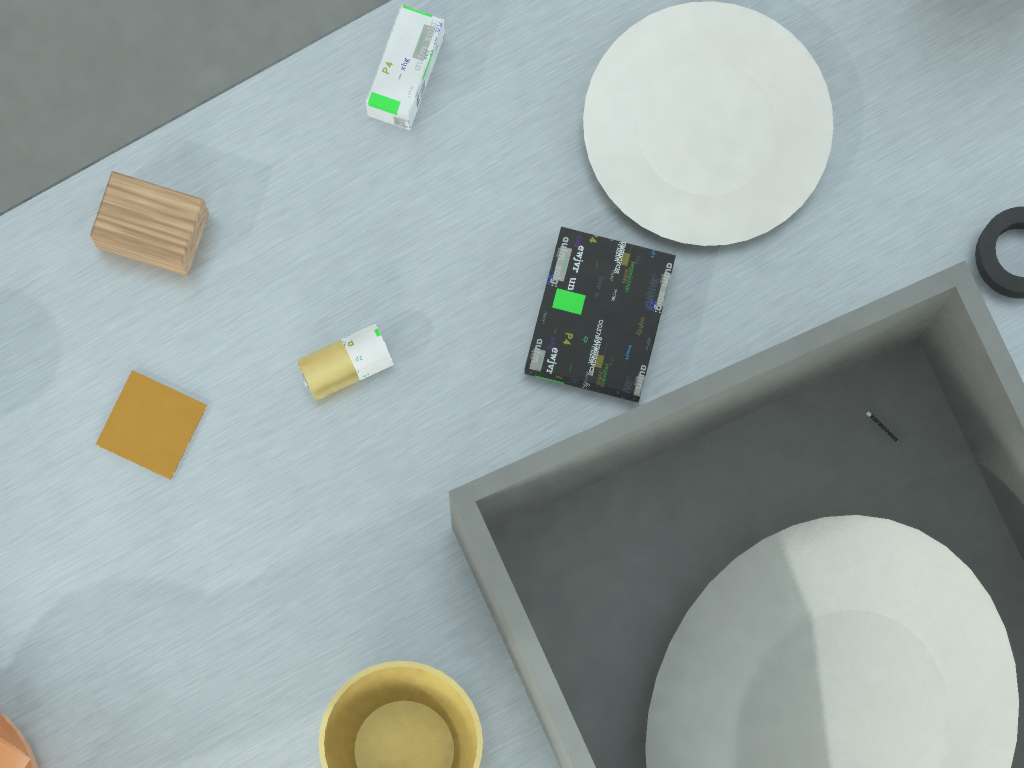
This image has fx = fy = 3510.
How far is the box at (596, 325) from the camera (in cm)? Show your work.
Real size ≈ 8.7 cm
Edge pixels: (581, 387), (618, 241)
Size in pixels = √((618 − 581)² + (387 − 241)²) = 151 px
Distance from the camera = focal length × real size ÷ size in pixels = 3510 × 8.7 ÷ 151 = 202.2 cm
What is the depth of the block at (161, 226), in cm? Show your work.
Real size ≈ 5.9 cm
Edge pixels: (99, 207), (199, 239)
Size in pixels = √((199 − 99)² + (239 − 207)²) = 105 px
Distance from the camera = focal length × real size ÷ size in pixels = 3510 × 5.9 ÷ 105 = 197.2 cm
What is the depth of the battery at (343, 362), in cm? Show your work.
Real size ≈ 5.1 cm
Edge pixels: (303, 381), (384, 343)
Size in pixels = √((384 − 303)² + (381 − 343)²) = 89 px
Distance from the camera = focal length × real size ÷ size in pixels = 3510 × 5.1 ÷ 89 = 201.1 cm
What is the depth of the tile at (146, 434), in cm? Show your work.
Real size ≈ 4.8 cm
Edge pixels: (133, 462), (169, 387)
Size in pixels = √((169 − 133)² + (462 − 387)²) = 83 px
Distance from the camera = focal length × real size ÷ size in pixels = 3510 × 4.8 ÷ 83 = 203.0 cm
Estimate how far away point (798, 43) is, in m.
2.04
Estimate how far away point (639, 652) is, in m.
2.00
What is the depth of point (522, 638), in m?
1.83
